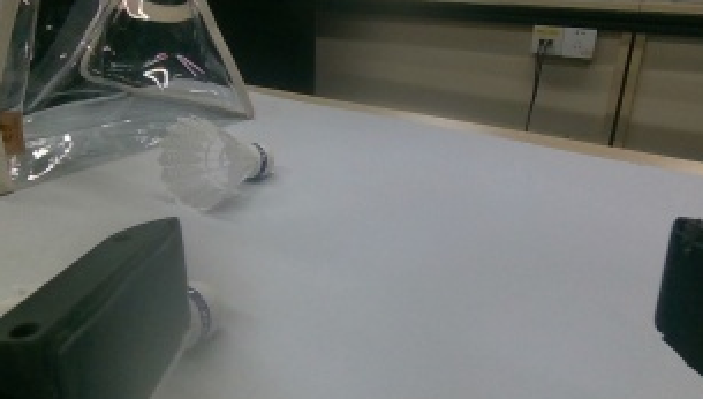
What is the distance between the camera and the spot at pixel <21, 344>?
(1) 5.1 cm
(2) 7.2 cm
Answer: (1)
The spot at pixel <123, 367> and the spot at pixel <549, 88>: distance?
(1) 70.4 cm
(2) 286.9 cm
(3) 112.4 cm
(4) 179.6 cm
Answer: (3)
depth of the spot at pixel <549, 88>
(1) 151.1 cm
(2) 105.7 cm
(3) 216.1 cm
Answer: (2)
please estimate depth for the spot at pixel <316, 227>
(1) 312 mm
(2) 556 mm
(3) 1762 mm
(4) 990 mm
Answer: (1)
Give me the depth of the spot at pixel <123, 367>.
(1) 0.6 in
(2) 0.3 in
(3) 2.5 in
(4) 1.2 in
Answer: (3)
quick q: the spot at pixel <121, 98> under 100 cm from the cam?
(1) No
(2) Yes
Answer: (2)
